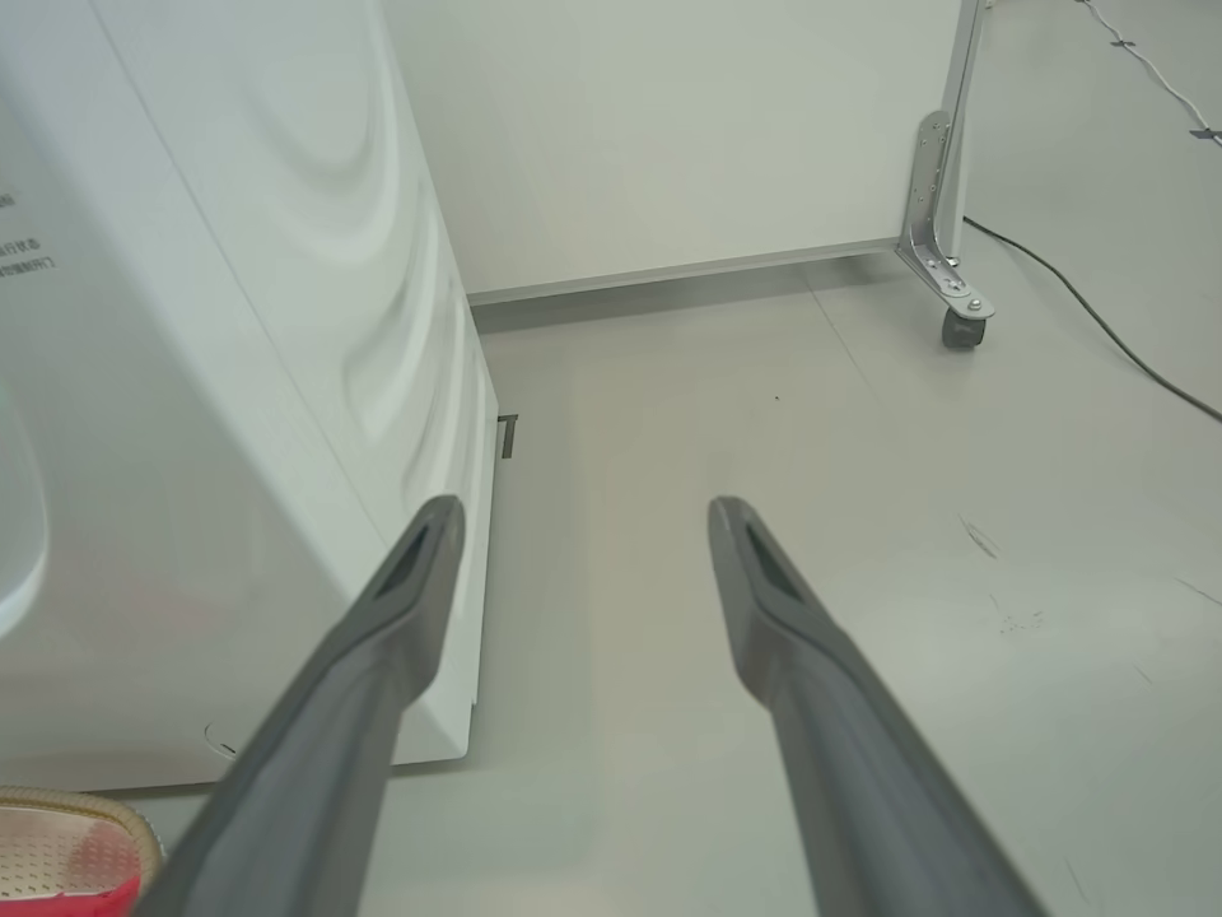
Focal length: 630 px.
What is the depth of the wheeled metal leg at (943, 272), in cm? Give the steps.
Physical size: about 26.4 cm
Opposite edges: (915, 147), (961, 348)
Size in pixels = sqrt((961 - 915)^2 + (348 - 147)^2) = 206 px
Distance = focal length * physical size / size in pixels = 630 * 26.4 / 206 = 80.7 cm
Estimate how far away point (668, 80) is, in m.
0.720
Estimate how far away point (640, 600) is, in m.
0.611
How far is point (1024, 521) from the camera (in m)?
0.602
